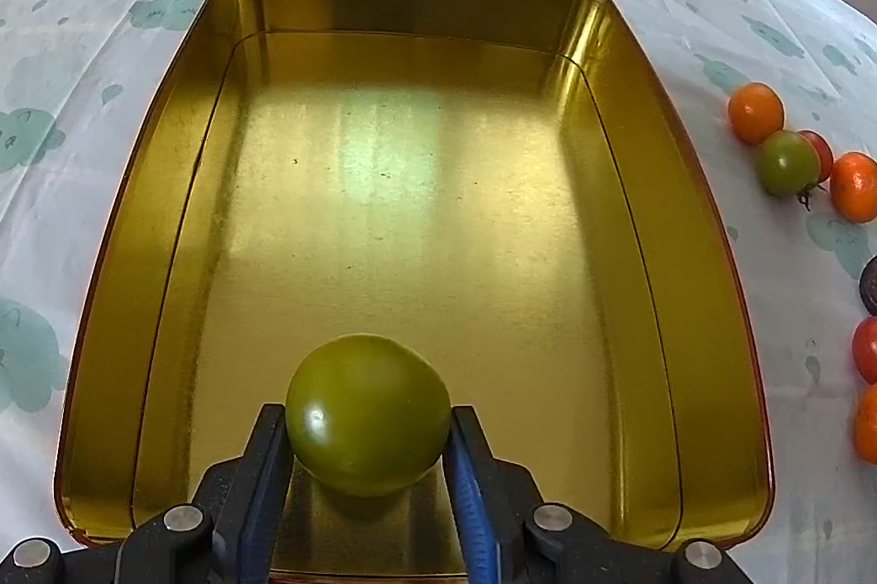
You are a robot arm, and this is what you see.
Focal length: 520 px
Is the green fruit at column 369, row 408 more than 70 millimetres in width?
no
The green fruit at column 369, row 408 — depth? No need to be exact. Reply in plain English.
Relative to the camera, the green fruit at column 369, row 408 sits at a depth of 104 millimetres.
